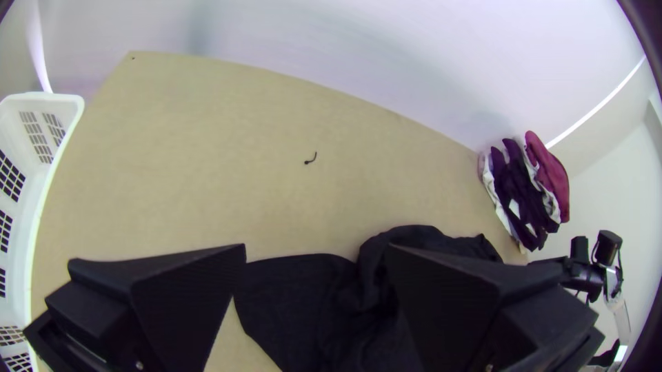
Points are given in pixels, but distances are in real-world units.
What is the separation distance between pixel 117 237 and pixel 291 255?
0.716 feet

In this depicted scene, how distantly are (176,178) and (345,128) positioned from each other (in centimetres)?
29.4

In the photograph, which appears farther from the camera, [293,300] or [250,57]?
[250,57]

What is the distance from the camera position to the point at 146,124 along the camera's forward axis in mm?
275

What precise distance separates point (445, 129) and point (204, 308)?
2.641 ft

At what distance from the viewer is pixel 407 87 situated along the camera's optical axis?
1.775 ft

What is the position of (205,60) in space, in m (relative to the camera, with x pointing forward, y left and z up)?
(0.367, 0.207, 0.246)

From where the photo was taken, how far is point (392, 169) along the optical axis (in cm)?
42.2

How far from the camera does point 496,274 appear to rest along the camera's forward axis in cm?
4.8

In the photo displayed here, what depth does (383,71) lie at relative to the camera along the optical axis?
50.4 centimetres

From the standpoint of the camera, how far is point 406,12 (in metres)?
0.36

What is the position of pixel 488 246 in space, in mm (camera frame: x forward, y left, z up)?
(433, -404, -130)

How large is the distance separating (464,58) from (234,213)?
61.5 centimetres

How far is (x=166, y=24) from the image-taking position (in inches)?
13.27

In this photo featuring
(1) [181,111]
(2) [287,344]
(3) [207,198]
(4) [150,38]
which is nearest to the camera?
(2) [287,344]

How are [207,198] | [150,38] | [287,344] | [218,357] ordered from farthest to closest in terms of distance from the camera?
1. [150,38]
2. [207,198]
3. [287,344]
4. [218,357]

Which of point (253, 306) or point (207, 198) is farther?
point (207, 198)

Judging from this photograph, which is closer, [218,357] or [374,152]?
[218,357]

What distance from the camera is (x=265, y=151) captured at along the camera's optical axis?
0.33 metres

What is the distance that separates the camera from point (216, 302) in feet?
0.25

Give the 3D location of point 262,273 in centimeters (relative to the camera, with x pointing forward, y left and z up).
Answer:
(25.8, 6.0, -9.6)

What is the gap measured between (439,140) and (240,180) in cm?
50.8

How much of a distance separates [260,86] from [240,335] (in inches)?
15.11
